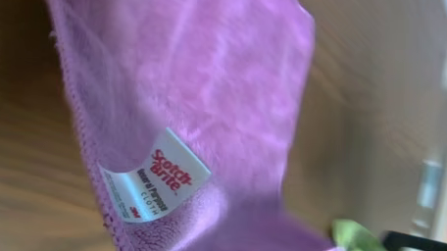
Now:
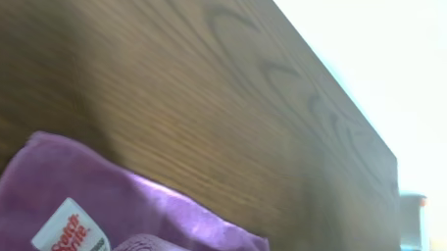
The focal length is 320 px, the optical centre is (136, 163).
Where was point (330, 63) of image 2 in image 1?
out of view
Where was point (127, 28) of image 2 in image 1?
out of view
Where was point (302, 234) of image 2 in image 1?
[346, 49]
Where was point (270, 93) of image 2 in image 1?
out of view
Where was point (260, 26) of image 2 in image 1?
out of view
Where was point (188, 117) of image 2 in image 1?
out of view
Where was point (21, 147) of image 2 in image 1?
out of view
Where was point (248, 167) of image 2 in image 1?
out of view
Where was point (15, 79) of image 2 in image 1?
out of view
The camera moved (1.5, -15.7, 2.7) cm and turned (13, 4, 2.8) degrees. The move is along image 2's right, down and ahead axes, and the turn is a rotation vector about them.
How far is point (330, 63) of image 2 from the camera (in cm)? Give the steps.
In image 1: out of view, so can't triangulate
Estimated depth ≈ 52.9 cm
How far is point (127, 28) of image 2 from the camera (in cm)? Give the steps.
In image 1: out of view, so can't triangulate
Estimated depth ≈ 24.2 cm
